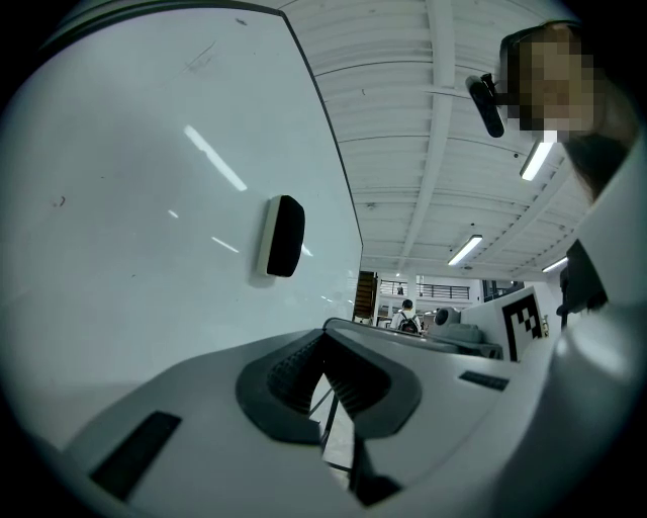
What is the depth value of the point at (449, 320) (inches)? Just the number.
4.6
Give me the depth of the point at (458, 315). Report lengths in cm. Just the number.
11.6
